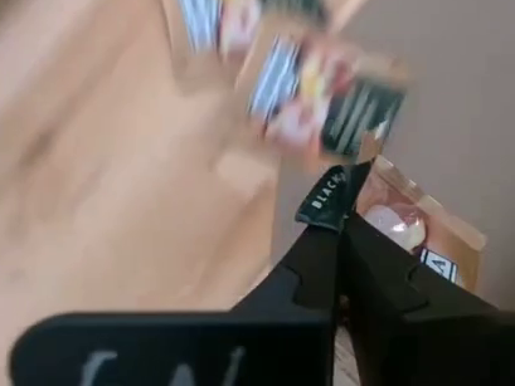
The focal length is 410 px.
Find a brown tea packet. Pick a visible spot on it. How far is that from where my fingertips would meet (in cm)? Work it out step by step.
Where the fingertips would meet: at (339, 234), depth ≈ 11.0 cm
Brown tea packet: at (319, 91), depth ≈ 18.9 cm
Ahead = object depth - fingertip depth = 18.9 - 11.0 = 7.9 cm
Right of the fingertips ≈ -0.2 cm
Down from the fingertips ≈ -5.2 cm
Distance = √(ahead² + right² + down²) = √(7.9² + (-0.2)² + (-5.2)²) = 9.5 cm
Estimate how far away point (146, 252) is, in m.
0.183
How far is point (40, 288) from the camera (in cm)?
17.7
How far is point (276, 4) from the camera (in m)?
0.191
